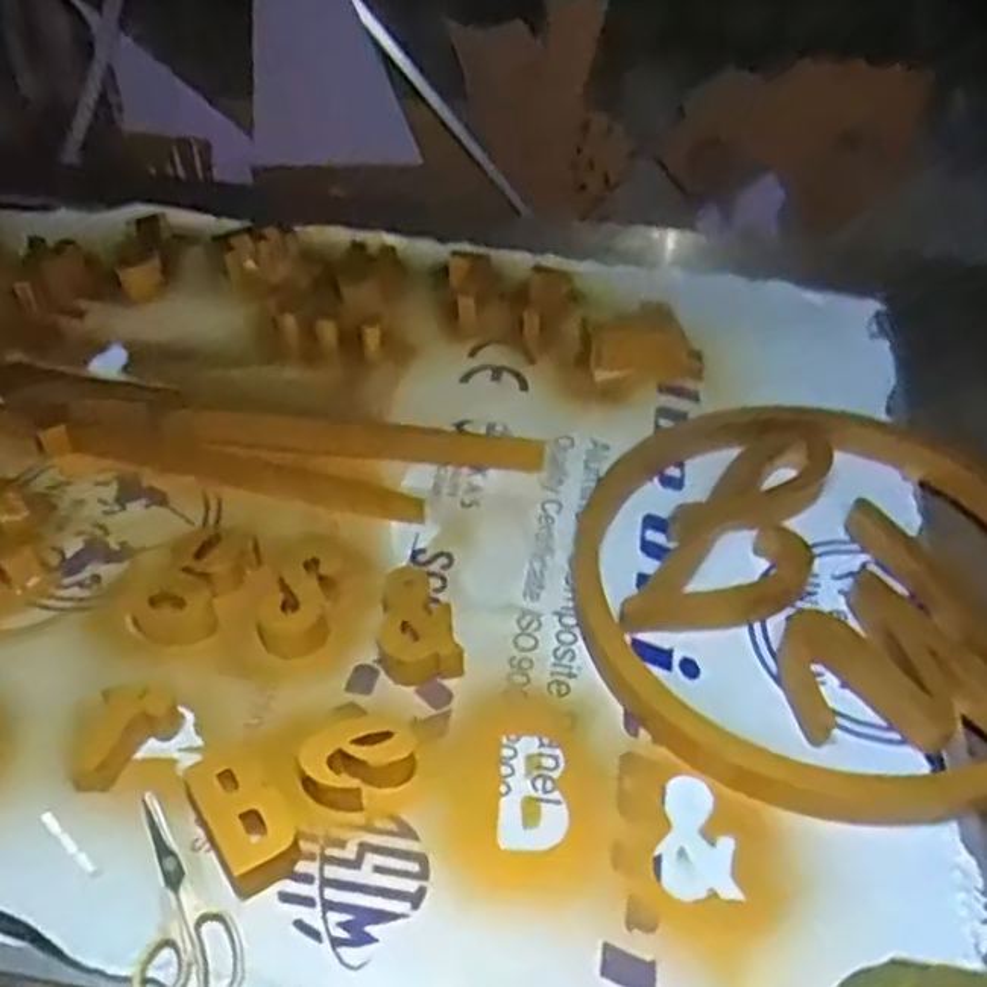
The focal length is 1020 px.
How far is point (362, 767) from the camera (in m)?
0.840
